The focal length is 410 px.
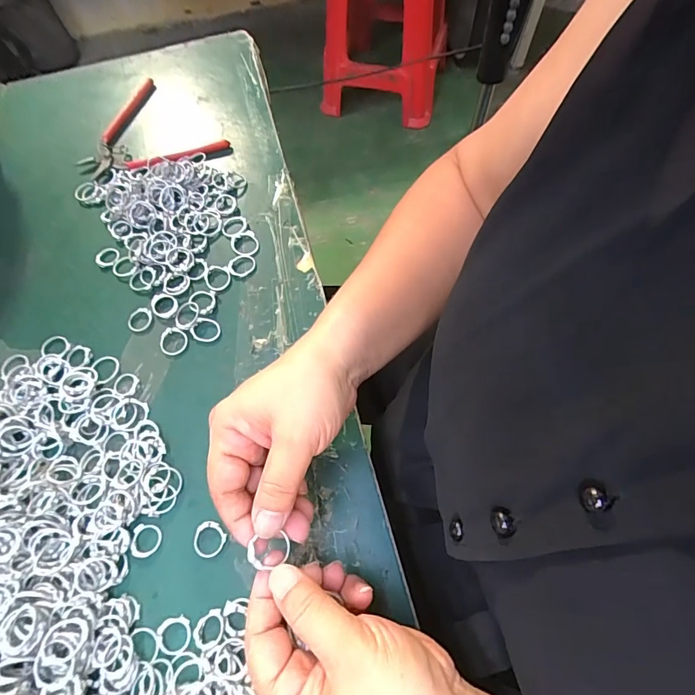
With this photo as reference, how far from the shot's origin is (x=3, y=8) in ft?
4.340

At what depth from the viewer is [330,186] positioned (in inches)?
51.90

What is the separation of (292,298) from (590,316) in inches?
9.27

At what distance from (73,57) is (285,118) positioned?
0.978 meters

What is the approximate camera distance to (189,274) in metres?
0.357

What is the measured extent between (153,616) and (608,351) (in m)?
0.296

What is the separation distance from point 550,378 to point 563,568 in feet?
0.239

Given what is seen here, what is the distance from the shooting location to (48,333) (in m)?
0.347

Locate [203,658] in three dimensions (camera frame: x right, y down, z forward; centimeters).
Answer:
(-8.5, 18.4, 24.5)

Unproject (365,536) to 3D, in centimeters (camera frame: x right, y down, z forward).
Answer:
(1.2, 12.4, 27.2)

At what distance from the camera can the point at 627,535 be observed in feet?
0.467

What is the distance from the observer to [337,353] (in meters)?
0.239

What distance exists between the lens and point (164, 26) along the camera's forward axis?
5.190 ft

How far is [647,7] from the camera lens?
0.149 meters

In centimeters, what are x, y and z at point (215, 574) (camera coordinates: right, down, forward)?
(-8.6, 14.7, 26.8)

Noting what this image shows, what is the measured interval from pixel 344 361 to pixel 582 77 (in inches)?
6.71

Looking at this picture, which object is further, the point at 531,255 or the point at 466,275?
the point at 466,275

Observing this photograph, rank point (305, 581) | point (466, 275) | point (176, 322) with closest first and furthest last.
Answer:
1. point (305, 581)
2. point (466, 275)
3. point (176, 322)

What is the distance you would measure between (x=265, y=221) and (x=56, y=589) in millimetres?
310

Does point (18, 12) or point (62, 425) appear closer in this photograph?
point (62, 425)

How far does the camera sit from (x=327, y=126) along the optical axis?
139.3 cm

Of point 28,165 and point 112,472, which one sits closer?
point 112,472

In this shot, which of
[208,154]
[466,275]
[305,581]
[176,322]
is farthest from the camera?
[208,154]
